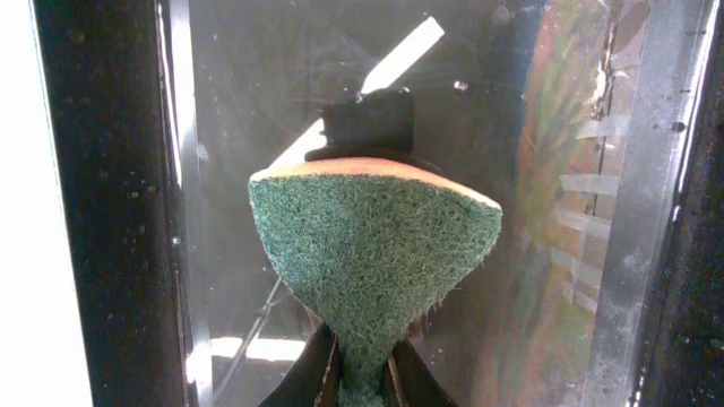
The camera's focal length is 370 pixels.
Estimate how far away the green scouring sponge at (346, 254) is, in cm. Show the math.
Real span ≈ 5.0 cm
Edges: (248, 186), (427, 310)
Span in the image = sqrt((427 - 248)^2 + (310 - 186)^2) = 218 px
Distance = focal length * real span / span in the image = 370 * 5.0 / 218 = 8.5 cm
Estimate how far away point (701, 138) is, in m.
0.114
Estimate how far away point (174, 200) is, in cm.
12.6
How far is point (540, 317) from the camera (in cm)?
13.4
